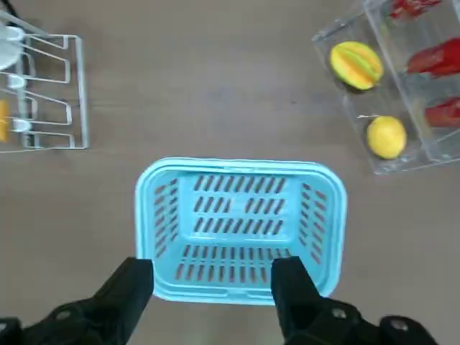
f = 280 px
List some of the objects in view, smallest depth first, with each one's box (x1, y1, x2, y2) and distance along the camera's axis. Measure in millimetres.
- red pepper: [407, 37, 460, 77]; 396 mm
- orange plastic object: [0, 100, 9, 142]; 513 mm
- yellow lemon: [367, 116, 407, 160]; 525 mm
- clear plastic tray: [313, 0, 460, 174]; 566 mm
- white wire dish rack: [0, 11, 89, 153]; 585 mm
- blue plastic basket: [135, 158, 346, 305]; 619 mm

